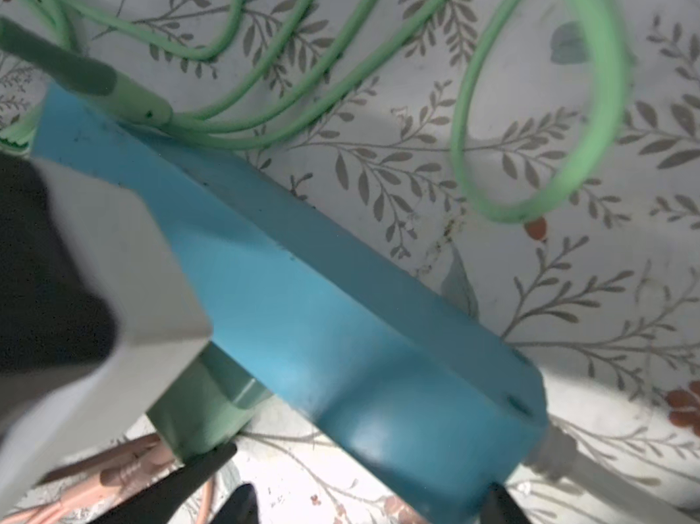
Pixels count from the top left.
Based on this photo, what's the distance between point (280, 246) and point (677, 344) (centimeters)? The estimated distance from point (677, 344) to point (280, 246) is 11.0 centimeters.
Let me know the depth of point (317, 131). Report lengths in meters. Point (317, 131) has a depth from the camera of 0.152 meters.
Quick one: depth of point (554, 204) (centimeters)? From where the picture was taken, point (554, 204) is about 12.5 centimeters away.
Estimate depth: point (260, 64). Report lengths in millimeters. Along the camera's viewing axis, point (260, 64) is 157 millimeters out.
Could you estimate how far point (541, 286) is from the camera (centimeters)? From the lens, point (541, 286) is about 12.9 centimeters away.
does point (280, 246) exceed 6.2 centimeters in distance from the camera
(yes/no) yes
